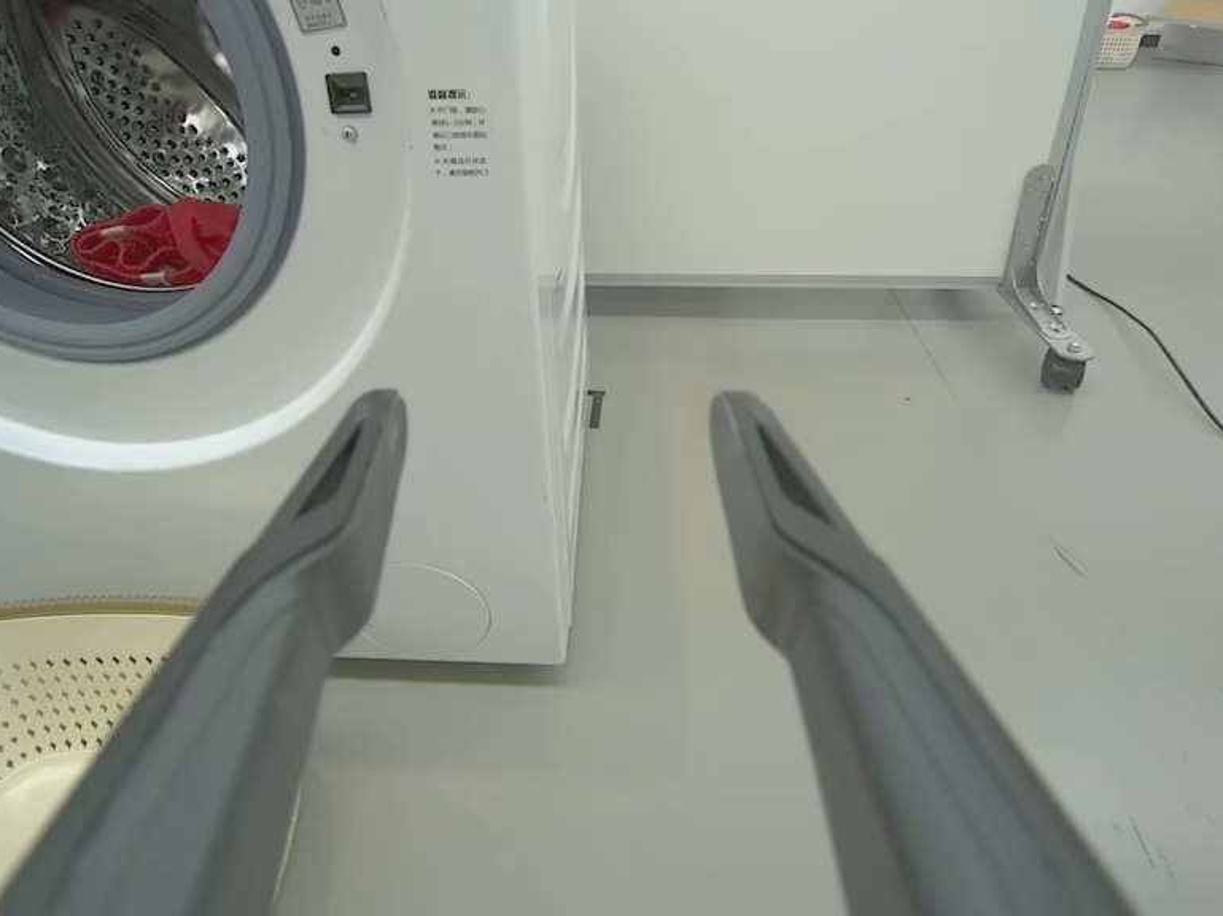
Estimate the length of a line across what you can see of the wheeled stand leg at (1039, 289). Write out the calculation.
Real size ≈ 25.0 cm
Edges: (1022, 196), (1059, 389)
Apparent size = √((1059 - 1022)² + (389 - 196)²) = 197 px
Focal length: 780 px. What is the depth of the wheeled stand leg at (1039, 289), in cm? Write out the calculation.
Depth = focal length × real size / apparent size = 780 × 25.0 / 197 = 99.0 cm
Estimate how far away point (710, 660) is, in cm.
63.0
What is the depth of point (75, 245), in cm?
57.5
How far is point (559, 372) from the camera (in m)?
0.537
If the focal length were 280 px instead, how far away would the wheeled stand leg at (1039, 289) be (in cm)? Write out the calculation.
Depth = focal length × real size / apparent size = 280 × 25.0 / 197 = 35.5 cm
